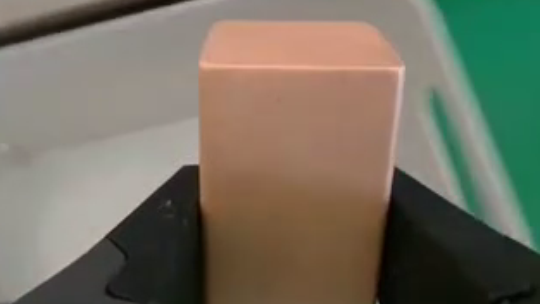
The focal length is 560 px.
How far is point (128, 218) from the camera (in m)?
0.081
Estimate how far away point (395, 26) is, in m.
0.185
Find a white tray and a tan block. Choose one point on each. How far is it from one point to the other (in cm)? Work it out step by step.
White tray: pixel (19, 130), depth ~ 22.8 cm
Tan block: pixel (294, 190), depth ~ 8.3 cm
Difference in the image plane ~ 9.5 cm
Depth difference = 22.8 - 8.3 = 14.5 cm
Straight-line distance = sqrt(difference in the image plane**2 + depth difference**2) = sqrt(9.5**2 + 14.5**2) = 17.3 cm
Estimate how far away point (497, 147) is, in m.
0.234
